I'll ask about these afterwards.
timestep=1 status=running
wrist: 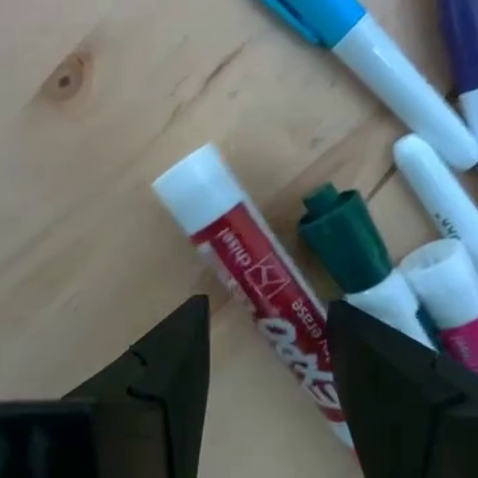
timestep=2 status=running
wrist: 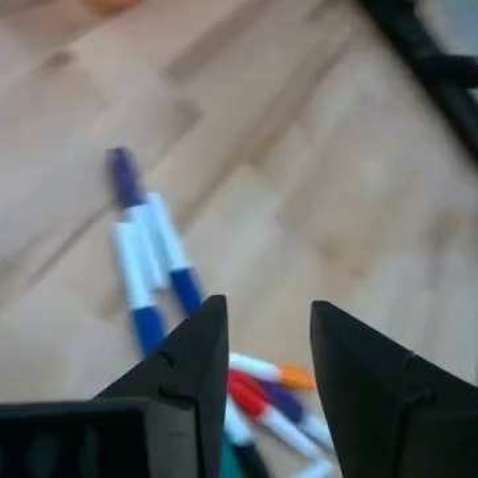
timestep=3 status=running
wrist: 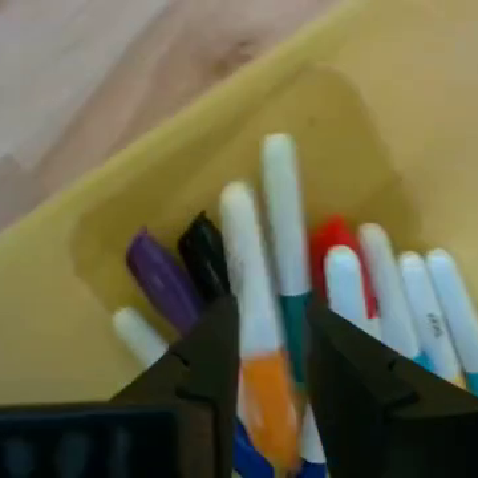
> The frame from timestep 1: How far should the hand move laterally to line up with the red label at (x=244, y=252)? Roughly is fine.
Left: 8 millimetres
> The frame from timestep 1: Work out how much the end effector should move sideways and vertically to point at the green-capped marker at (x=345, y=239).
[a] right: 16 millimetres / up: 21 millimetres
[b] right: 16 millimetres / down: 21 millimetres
a
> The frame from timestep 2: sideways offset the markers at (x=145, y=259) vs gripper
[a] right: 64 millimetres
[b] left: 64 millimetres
b
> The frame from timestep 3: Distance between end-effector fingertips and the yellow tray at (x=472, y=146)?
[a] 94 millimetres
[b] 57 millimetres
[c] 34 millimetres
a
